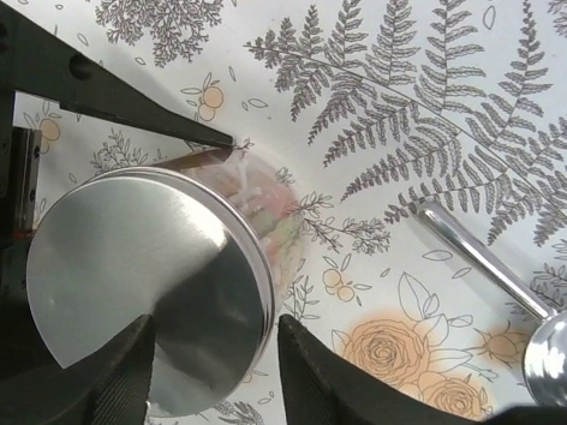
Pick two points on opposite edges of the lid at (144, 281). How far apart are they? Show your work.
Physical size ≈ 8.4 cm
Edge pixels: (38, 225), (265, 346)
Apparent size = √((265 - 38)² + (346 - 225)²) = 257 px
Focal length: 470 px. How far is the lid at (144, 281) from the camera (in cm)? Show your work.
Distance = focal length · physical size / apparent size = 470 · 8.4 / 257 = 15.4 cm
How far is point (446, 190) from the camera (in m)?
0.207
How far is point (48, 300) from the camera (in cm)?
16.4
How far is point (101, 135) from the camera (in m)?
0.247
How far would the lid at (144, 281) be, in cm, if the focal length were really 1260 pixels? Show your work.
Distance = focal length · physical size / apparent size = 1260 · 8.4 / 257 = 41.2 cm
